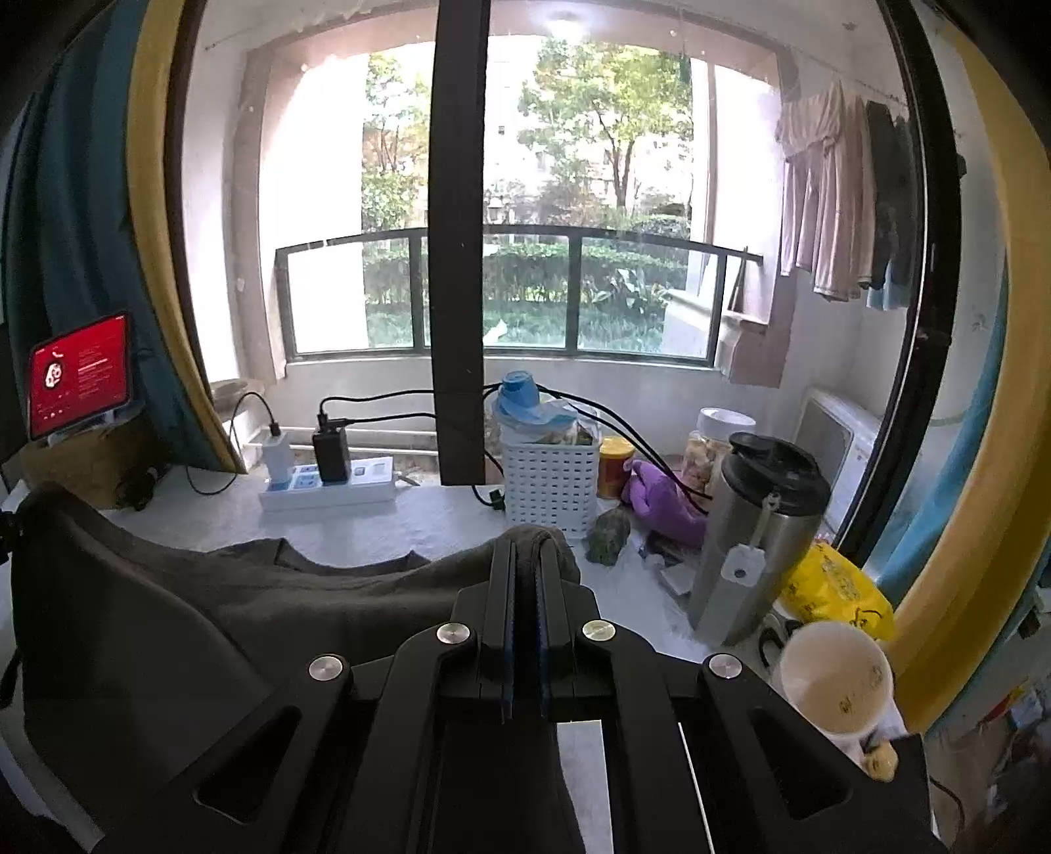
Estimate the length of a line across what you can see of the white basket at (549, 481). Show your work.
Real size ≈ 9.0 cm
Edge pixels: (505, 487), (596, 487)
Apparent size = 596 − 505 = 91 px
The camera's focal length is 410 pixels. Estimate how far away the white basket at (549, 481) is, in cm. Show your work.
Distance = focal length × real size / apparent size = 410 × 9.0 / 91 = 40.5 cm
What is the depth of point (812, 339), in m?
1.67
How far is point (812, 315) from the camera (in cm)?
161.3
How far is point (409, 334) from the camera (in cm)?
193.9
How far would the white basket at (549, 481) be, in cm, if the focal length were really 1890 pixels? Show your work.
Distance = focal length × real size / apparent size = 1890 × 9.0 / 91 = 186.9 cm
